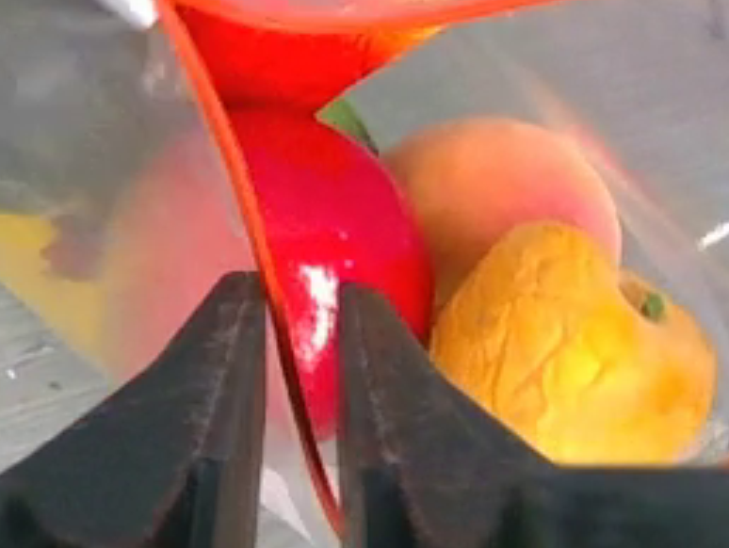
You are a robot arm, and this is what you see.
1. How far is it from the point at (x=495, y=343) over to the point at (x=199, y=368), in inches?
4.8
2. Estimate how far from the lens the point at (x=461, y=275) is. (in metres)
0.246
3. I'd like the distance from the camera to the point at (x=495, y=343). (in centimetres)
22.2
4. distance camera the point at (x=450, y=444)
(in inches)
3.6
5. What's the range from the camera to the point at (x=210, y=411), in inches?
3.8
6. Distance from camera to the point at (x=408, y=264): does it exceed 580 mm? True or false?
false
